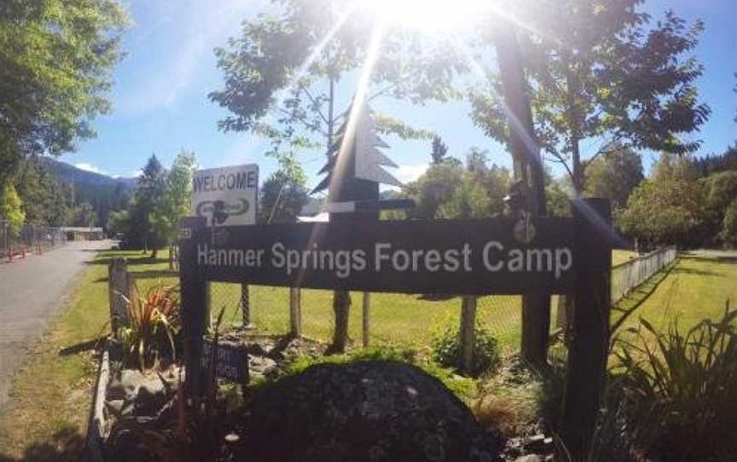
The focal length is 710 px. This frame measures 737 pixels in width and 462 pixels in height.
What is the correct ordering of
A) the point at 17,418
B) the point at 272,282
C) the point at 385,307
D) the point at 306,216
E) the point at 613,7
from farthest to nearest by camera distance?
the point at 385,307 → the point at 306,216 → the point at 613,7 → the point at 17,418 → the point at 272,282

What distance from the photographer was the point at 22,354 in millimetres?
10031

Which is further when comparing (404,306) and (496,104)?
(404,306)

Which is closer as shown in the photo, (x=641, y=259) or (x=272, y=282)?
(x=272, y=282)

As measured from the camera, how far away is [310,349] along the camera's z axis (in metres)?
10.4

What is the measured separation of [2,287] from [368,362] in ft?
59.8

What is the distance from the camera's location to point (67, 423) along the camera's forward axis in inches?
265

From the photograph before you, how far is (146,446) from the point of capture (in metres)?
4.42

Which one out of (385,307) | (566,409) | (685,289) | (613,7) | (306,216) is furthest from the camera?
(685,289)

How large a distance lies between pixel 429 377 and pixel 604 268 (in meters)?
1.28

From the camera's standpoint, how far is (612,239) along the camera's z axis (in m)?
3.61

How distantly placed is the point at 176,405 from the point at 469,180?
183 ft

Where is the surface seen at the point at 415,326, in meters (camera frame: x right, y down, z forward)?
(0.90, 1.82, 13.46)

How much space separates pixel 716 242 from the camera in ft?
217

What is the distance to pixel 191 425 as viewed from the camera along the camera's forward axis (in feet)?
14.6

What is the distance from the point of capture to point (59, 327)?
12.4 meters

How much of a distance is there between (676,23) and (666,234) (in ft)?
116

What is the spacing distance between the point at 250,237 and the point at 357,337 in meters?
7.37

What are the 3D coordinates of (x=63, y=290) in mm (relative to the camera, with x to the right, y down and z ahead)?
(-8471, 1647, 19766)

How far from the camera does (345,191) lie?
9656 mm

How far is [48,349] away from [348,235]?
304 inches

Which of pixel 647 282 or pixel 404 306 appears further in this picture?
pixel 647 282

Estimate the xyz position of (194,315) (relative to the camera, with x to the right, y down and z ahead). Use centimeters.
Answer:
(-133, 65, 546)
